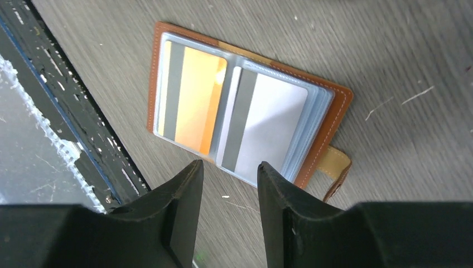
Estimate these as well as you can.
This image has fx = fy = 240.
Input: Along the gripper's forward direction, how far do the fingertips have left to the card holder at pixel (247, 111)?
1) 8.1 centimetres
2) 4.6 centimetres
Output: 2
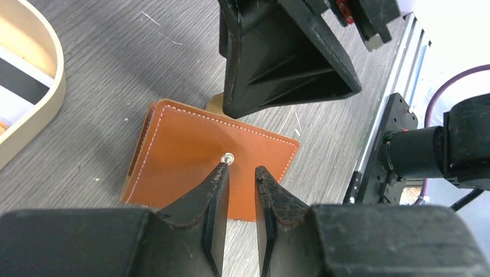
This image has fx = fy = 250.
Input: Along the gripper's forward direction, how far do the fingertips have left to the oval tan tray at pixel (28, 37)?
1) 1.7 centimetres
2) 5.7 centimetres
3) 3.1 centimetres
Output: 2
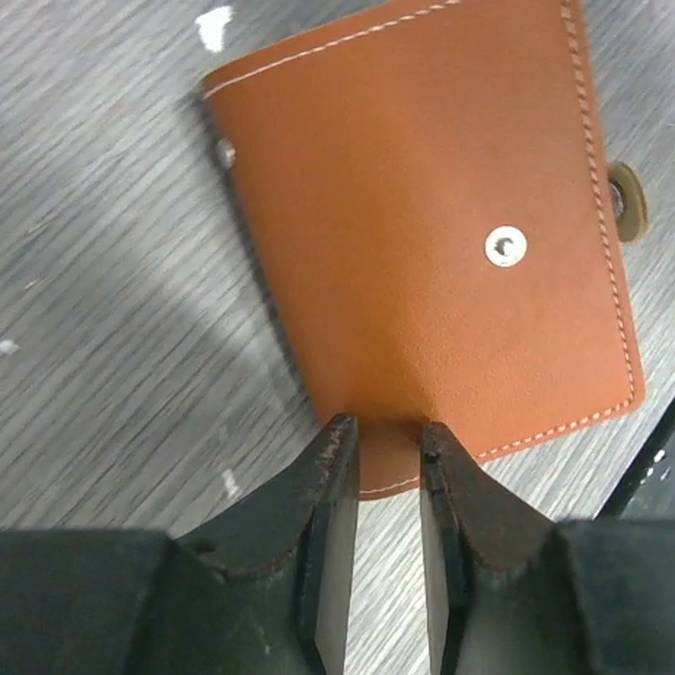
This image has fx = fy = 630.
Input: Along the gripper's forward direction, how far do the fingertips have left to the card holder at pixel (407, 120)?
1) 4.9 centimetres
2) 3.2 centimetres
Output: 2
